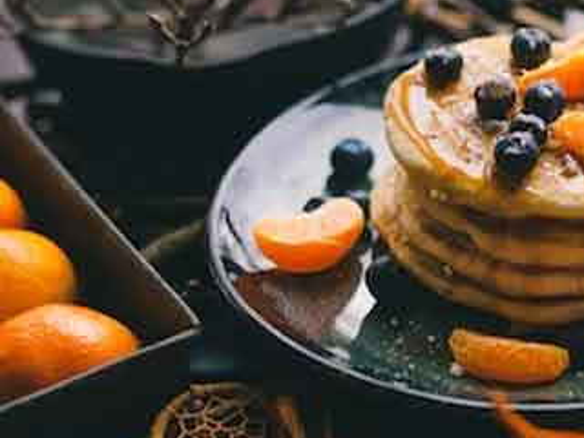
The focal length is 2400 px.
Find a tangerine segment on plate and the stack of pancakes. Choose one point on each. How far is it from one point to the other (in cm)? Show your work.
Tangerine segment on plate: at (508, 358), depth: about 75.6 cm
Stack of pancakes: at (541, 212), depth: about 77.5 cm
Gap across the image: about 4.8 cm
Depth gap = 77.5 - 75.6 = 1.9 cm
Total distance = sqrt(gap across the image^2 + depth gap^2) = sqrt(4.8^2 + 1.9^2) = 5.2 cm
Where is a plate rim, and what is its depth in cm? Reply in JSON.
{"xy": [533, 407], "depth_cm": 74.2}
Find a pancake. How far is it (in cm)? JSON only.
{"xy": [530, 274], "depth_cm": 78.7}
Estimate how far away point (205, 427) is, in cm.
77.5
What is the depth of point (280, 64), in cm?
90.0
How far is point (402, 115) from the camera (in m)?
0.812
